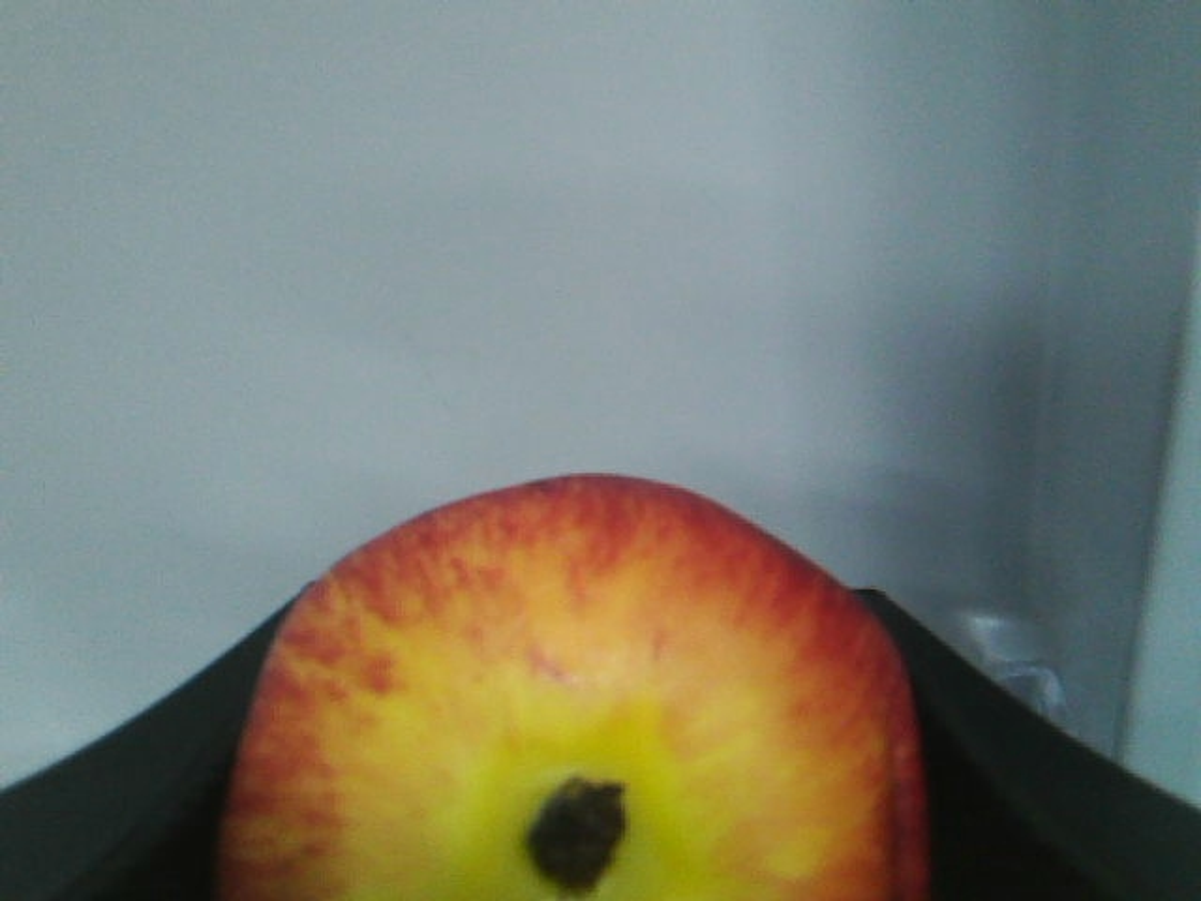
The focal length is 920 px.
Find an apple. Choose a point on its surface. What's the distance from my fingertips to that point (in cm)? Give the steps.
Where the fingertips would meet: at (599, 652), depth ≈ 12.0 cm
Apple: at (573, 686), depth ≈ 7.6 cm
Forward = object depth − fingertip depth = 7.6 − 12.0 = -4.4 cm
Right of the fingertips ≈ -0.2 cm
Down from the fingertips ≈ -0.8 cm
Total distance = √(forward² + right² + down²) = √((-4.4)² + (-0.2)² + (-0.8)²) = 4.5 cm
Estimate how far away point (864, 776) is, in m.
0.079
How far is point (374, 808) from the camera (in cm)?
7.1
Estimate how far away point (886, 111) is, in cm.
15.4
